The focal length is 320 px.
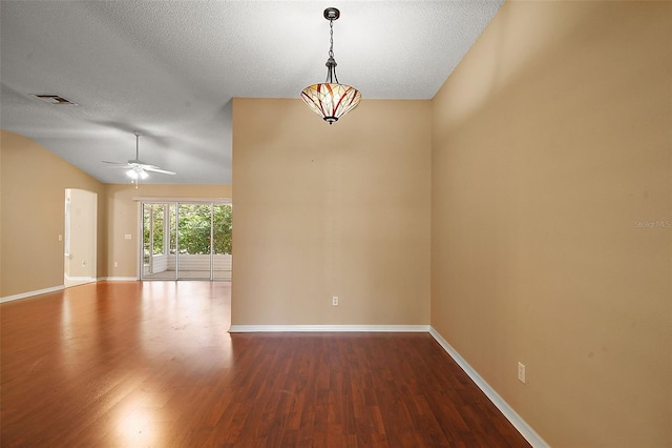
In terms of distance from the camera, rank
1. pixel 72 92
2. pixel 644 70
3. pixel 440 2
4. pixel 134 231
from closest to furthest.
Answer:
pixel 644 70, pixel 440 2, pixel 72 92, pixel 134 231

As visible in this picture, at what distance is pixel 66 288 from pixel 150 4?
277 inches

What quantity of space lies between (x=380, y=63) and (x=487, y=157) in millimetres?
1499

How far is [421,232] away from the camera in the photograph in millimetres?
4184

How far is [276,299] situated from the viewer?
4.13 meters

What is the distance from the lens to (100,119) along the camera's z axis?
4.84 m

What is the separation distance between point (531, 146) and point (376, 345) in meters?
2.62

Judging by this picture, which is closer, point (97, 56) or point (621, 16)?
point (621, 16)

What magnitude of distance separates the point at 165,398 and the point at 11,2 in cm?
326

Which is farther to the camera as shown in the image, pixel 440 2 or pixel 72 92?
pixel 72 92

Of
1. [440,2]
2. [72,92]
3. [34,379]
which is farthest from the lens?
[72,92]

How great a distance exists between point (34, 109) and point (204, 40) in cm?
351

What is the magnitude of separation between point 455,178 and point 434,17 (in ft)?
4.95

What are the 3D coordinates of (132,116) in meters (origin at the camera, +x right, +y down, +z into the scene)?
(-3.00, -1.59, 4.69)

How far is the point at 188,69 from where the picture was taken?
337cm

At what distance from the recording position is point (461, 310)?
3156 mm

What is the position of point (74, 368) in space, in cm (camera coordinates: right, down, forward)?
(-252, 139, 305)

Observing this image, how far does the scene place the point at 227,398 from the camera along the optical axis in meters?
2.52

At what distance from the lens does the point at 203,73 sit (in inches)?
136

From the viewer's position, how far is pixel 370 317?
4.16 metres

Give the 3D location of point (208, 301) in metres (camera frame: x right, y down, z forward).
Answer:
(-2.40, 1.45, 5.98)

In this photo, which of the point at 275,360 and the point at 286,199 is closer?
the point at 275,360

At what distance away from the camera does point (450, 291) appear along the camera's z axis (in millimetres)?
3459
